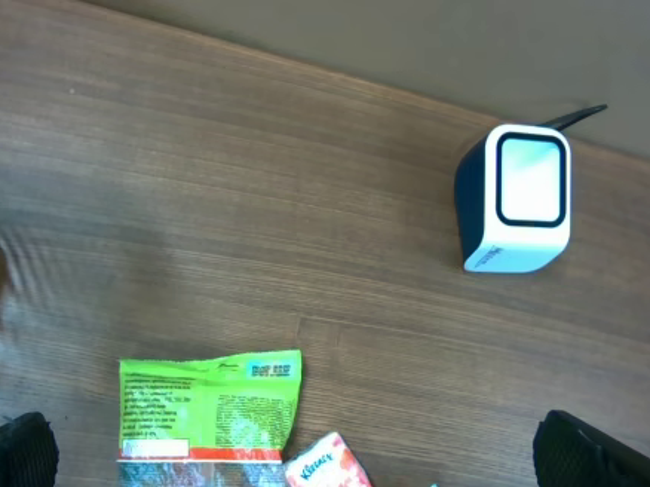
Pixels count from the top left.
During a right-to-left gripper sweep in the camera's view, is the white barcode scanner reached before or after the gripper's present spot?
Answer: Before
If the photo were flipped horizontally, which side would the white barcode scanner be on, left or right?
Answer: Left
